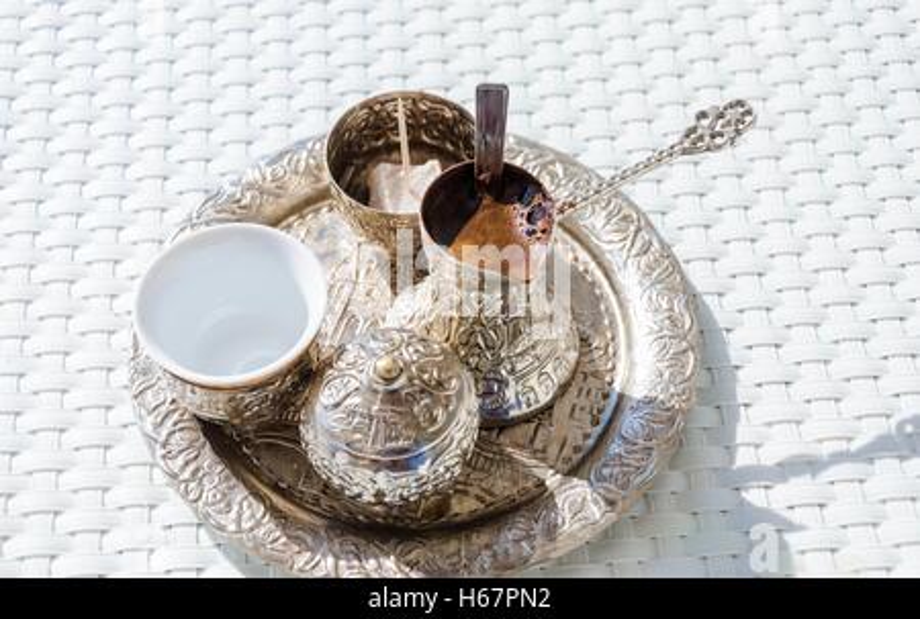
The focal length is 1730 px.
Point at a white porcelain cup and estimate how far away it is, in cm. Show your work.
Location: (232, 317)
Edge pixels: (201, 415), (260, 225)
Apparent span = sqrt((260 - 201)**2 + (415 - 225)**2) = 199 px
True span ~ 6.6 cm
Distance from the camera = focal length * true span / apparent span = 1730 * 6.6 / 199 = 57.4 cm
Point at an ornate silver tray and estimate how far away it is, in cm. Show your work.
Location: (508, 462)
Edge pixels: (156, 458), (696, 348)
Apparent span = sqrt((696 - 156)**2 + (458 - 348)**2) = 551 px
True span ~ 18.6 cm
Distance from the camera = focal length * true span / apparent span = 1730 * 18.6 / 551 = 58.4 cm
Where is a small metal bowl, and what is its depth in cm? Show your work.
Location: (389, 419)
Edge pixels: (330, 485), (452, 354)
Apparent span = sqrt((452 - 330)**2 + (485 - 354)**2) = 179 px
True span ~ 5.5 cm
Distance from the camera = focal length * true span / apparent span = 1730 * 5.5 / 179 = 53.2 cm
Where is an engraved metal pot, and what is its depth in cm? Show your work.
Location: (495, 317)
Edge pixels: (424, 203), (548, 405)
Apparent span = sqrt((548 - 424)**2 + (405 - 203)**2) = 237 px
True span ~ 7.9 cm
Distance from the camera = focal length * true span / apparent span = 1730 * 7.9 / 237 = 57.7 cm
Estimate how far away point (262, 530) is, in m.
0.57
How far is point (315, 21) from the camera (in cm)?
69.5
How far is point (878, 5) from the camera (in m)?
0.70
